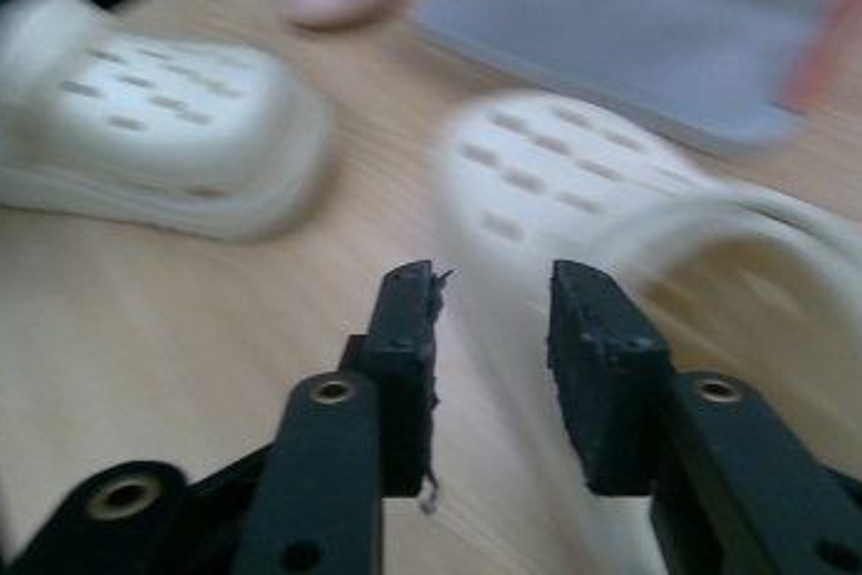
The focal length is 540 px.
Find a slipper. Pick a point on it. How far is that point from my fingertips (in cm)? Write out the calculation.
Where the fingertips would meet: pixel (492, 308), depth ≈ 11.2 cm
Slipper: pixel (102, 122), depth ≈ 24.4 cm
Ahead = object depth - fingertip depth = 24.4 - 11.2 = 13.2 cm
Right of the fingertips ≈ -16.7 cm
Down from the fingertips ≈ -7.7 cm
Straight-line distance = √(ahead² + right² + down²) = √(13.2² + (-16.7)² + (-7.7)²) = 22.6 cm
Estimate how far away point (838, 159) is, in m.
0.240
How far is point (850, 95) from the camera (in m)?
0.259
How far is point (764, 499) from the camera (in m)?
0.052
